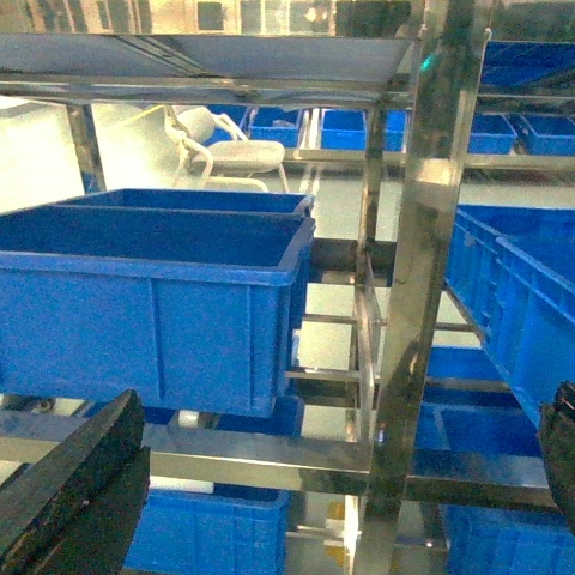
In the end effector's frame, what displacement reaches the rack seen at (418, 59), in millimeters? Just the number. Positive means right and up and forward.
+63, +45, +259
